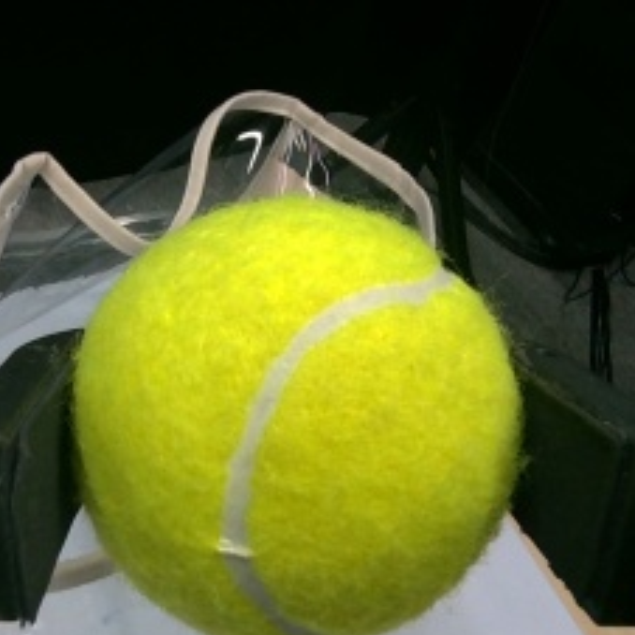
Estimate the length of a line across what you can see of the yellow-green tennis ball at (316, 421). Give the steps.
Real span ≈ 6.0 cm
Endpoints: (78, 451), (519, 396)
Span in pixels = sqrt((519 - 78)^2 + (451 - 396)^2) = 444 px
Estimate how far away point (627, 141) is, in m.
1.317
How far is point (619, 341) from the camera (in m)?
1.425
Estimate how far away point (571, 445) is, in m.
0.077
